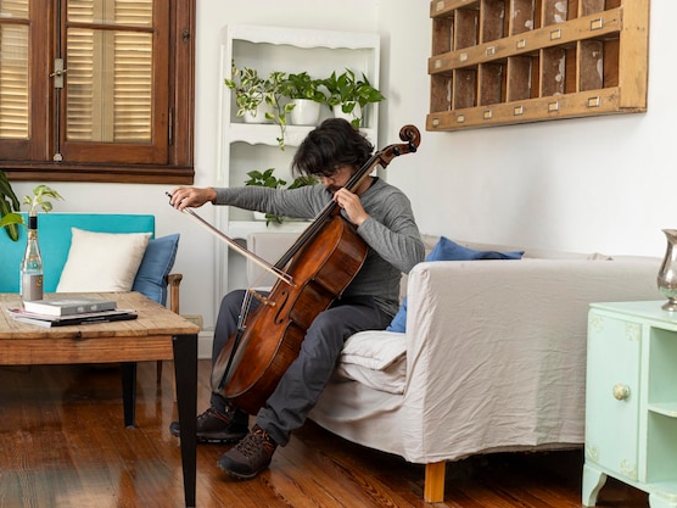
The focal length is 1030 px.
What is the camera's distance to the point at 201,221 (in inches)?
126

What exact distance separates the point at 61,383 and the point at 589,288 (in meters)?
2.54

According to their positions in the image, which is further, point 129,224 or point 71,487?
point 129,224

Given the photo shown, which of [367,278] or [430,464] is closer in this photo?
[430,464]

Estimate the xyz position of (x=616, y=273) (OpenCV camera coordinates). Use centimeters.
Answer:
(81, 6, 303)

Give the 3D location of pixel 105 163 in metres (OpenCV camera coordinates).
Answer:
(-1.17, -0.45, 5.15)

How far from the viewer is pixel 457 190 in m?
4.64

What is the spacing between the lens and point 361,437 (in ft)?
10.4

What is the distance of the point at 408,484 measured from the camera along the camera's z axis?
10.0 feet

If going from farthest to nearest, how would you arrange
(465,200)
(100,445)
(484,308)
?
1. (465,200)
2. (100,445)
3. (484,308)

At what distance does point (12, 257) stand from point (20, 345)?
6.50 ft

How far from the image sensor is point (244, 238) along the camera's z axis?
17.0 feet

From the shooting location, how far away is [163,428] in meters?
3.68

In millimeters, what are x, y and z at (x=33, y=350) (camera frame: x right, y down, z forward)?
(-773, 244, 2611)

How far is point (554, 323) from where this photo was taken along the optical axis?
2.97m

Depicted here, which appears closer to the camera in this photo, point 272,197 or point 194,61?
point 272,197

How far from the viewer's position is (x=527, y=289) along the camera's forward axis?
292 centimetres

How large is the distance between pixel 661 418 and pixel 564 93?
143cm

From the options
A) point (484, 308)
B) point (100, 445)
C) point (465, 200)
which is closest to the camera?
point (484, 308)

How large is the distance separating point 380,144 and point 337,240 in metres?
2.49

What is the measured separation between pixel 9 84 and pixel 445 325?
121 inches

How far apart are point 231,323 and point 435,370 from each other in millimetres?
979

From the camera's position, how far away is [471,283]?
2.84m
